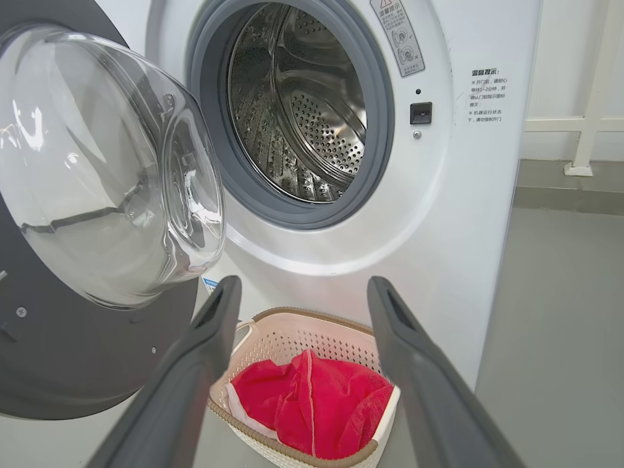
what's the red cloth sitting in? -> a beige and white basket
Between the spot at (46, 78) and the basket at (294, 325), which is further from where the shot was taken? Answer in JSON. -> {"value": "basket at (294, 325)"}
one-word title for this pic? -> Laundry
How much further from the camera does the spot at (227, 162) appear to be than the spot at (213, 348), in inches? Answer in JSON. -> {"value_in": 19.7}
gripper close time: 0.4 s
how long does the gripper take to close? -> 0.4 s
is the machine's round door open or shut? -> The round door is swung open.
